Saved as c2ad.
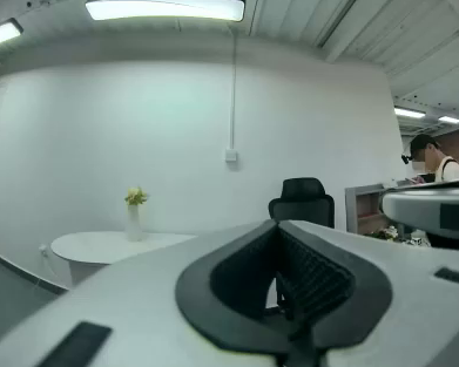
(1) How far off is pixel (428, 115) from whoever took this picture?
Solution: 7.6 feet
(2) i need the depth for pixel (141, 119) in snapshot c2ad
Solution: 4.5 feet
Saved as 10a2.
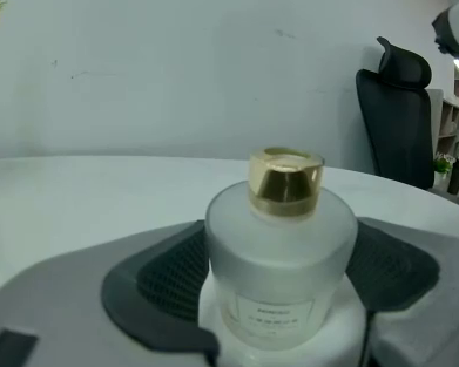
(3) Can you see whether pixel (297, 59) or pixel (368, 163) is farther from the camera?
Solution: Pixel (368, 163)
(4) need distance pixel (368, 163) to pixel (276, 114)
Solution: 1.6 feet
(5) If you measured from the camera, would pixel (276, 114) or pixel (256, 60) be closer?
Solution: Pixel (256, 60)
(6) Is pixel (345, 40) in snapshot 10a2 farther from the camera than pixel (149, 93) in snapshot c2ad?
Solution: No
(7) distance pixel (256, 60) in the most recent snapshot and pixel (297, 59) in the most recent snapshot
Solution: 0.4 feet
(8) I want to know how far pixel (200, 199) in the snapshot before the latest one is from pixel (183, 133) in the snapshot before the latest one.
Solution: 1.7 feet
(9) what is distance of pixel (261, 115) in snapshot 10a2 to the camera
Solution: 1.4 feet
